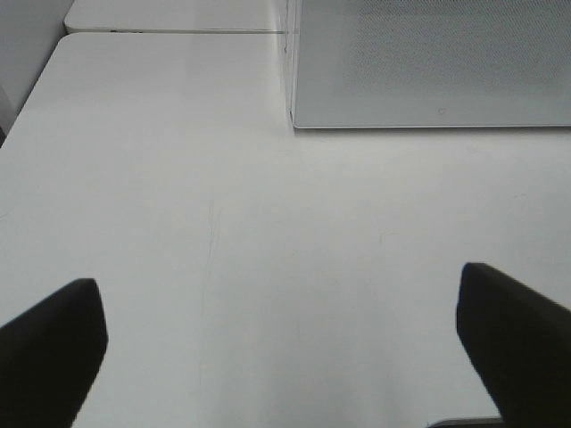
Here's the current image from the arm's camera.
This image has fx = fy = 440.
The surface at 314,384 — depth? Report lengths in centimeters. 34.6
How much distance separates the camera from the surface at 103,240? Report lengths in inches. 17.1
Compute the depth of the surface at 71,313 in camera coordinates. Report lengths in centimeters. 10.3
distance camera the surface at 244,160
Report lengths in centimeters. 50.7
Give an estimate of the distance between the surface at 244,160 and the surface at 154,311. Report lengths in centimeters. 19.8
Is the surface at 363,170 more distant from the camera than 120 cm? Nope.
